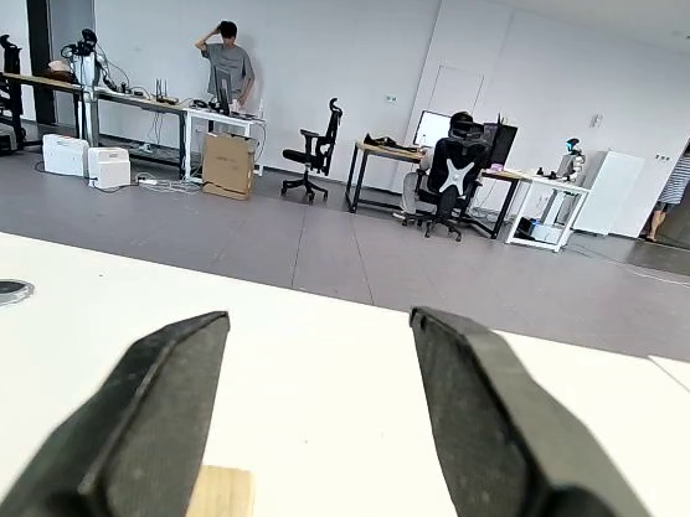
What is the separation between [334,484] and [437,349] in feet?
0.610

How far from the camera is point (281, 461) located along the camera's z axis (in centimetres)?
23.1

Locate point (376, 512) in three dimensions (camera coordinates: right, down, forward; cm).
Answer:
(1.8, 14.8, 21.4)

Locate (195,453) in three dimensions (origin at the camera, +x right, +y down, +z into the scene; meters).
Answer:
(-0.031, 0.041, 0.077)

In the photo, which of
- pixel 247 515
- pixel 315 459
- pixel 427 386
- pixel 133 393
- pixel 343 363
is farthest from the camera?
pixel 343 363

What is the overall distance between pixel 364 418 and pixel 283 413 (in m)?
0.060

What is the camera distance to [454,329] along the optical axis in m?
0.079

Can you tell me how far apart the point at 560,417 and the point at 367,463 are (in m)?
0.214

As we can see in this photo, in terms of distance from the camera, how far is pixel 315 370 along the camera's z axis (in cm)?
31.5

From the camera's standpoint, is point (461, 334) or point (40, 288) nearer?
point (461, 334)

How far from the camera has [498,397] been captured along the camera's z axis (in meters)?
0.061

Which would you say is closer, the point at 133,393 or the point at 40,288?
the point at 133,393

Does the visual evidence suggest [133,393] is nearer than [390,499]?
Yes

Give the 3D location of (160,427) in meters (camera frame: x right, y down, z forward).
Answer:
(-0.032, 0.029, 0.063)

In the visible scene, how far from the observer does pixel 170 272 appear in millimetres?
417

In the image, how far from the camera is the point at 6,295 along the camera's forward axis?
0.326 metres

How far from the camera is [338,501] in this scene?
21.6 cm

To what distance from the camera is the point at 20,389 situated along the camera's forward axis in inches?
9.53

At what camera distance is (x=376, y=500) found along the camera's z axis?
0.221 metres

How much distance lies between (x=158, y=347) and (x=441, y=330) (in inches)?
2.29

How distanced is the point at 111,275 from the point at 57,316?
78 millimetres

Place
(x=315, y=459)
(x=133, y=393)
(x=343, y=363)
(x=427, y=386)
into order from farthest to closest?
(x=343, y=363)
(x=315, y=459)
(x=427, y=386)
(x=133, y=393)

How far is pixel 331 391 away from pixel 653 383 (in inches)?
14.37
